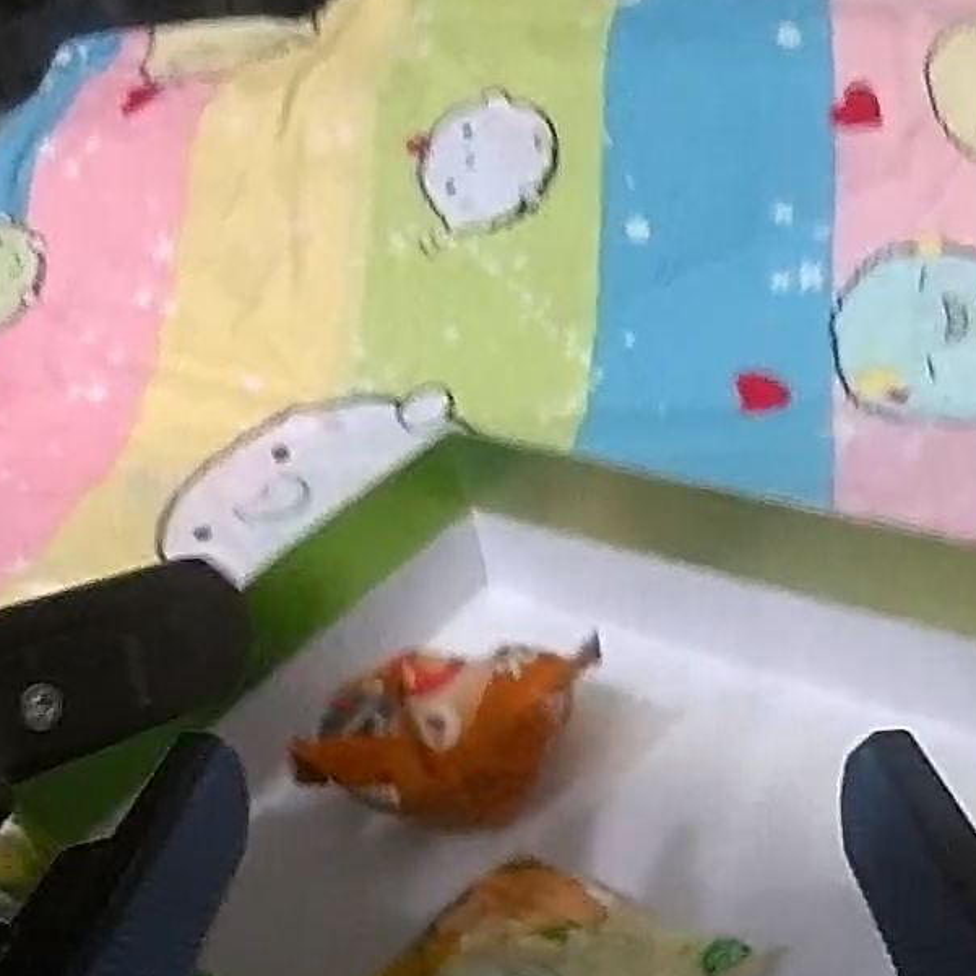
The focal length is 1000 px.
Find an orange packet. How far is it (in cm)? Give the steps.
Pixel: (426, 736)
Endpoints: (441, 655), (455, 827)
Span in pixels = sqrt((455 - 441)^2 + (827 - 655)^2) = 173 px
Real span ≈ 4.8 cm
Depth = focal length * real span / span in pixels = 1000 * 4.8 / 173 = 27.7 cm
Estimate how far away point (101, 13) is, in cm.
112.4
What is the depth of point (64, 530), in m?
0.46
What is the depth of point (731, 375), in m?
0.48
